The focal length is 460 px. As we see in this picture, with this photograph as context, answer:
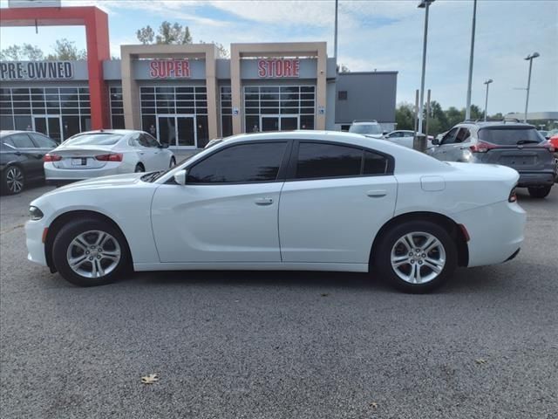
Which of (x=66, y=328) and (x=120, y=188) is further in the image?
(x=120, y=188)

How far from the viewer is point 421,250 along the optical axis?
4465mm

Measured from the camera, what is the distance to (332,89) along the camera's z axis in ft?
105

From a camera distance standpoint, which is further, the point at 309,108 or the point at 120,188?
the point at 309,108

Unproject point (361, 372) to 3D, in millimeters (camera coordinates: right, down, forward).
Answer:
(556, 1097, 3113)

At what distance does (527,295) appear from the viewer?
4.49 m

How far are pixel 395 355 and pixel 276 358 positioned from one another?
0.86 m

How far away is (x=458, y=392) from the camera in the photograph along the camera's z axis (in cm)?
287

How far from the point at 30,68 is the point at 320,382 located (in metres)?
34.4

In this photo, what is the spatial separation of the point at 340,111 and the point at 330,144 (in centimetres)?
3896

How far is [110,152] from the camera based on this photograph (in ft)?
32.0

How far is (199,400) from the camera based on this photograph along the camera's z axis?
9.26 feet

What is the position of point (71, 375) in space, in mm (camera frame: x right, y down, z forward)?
(-1397, 1120, 3113)

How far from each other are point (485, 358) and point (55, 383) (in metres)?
2.94

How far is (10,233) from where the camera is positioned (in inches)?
291

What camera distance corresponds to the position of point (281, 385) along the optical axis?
2.97 m

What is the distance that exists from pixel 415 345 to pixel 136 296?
8.68 feet

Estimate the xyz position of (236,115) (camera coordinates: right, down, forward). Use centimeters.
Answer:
(-284, -630, 3102)

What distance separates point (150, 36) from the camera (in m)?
74.0

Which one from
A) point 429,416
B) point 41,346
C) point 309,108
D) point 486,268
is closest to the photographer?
point 429,416

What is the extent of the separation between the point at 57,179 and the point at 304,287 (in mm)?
7319

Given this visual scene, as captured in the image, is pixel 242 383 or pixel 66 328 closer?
pixel 242 383

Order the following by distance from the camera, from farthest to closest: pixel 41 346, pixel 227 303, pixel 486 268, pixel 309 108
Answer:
pixel 309 108 > pixel 486 268 > pixel 227 303 > pixel 41 346
